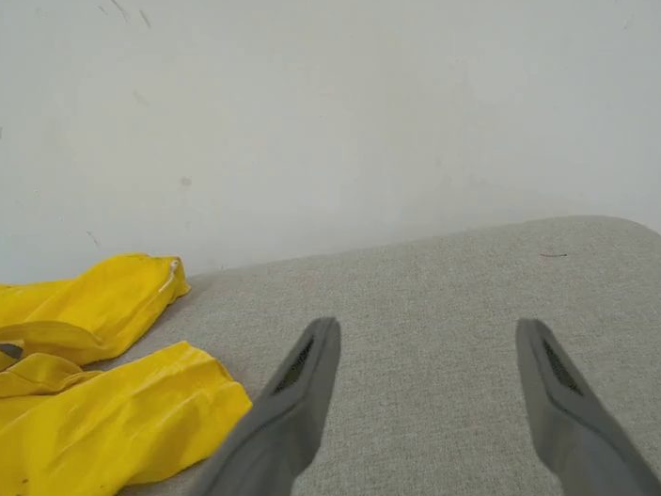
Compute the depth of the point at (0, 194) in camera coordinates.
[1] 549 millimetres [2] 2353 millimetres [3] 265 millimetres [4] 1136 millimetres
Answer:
[1] 549 millimetres
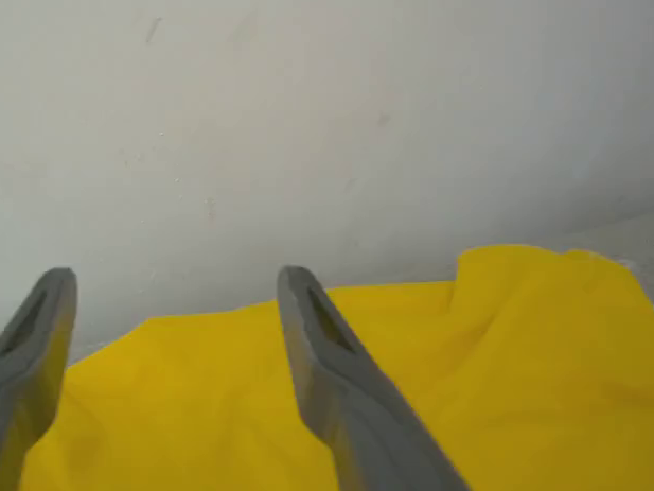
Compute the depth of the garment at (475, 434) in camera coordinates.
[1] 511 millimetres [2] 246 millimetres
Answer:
[2] 246 millimetres
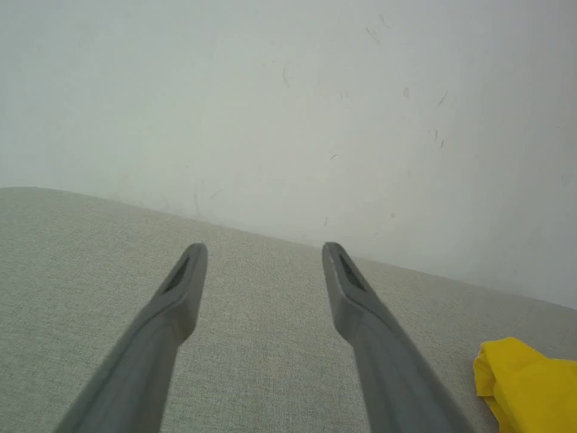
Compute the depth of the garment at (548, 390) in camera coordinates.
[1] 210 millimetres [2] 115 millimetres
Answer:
[1] 210 millimetres
